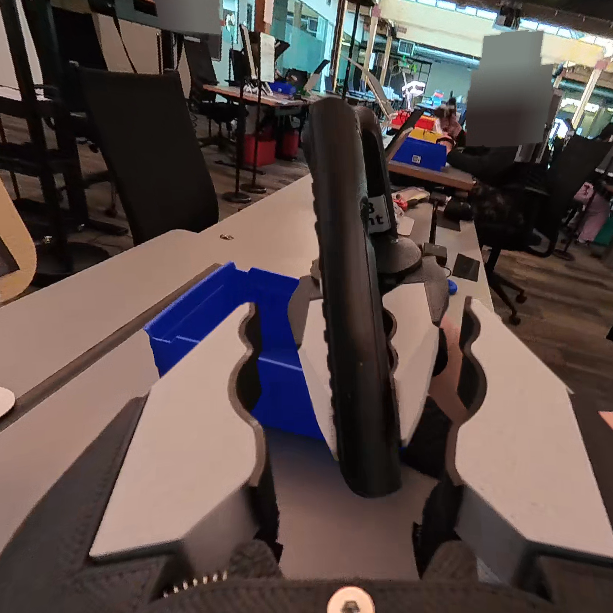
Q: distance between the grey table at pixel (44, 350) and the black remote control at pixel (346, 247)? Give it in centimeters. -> Around 52.0cm
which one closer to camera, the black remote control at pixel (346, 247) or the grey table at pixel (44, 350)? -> The black remote control
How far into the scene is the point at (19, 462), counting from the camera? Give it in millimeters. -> Around 402mm
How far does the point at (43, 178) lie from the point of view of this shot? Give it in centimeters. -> Around 198.6cm
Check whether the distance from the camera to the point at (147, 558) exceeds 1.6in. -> Yes
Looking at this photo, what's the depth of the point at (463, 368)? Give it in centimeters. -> Around 10.0cm
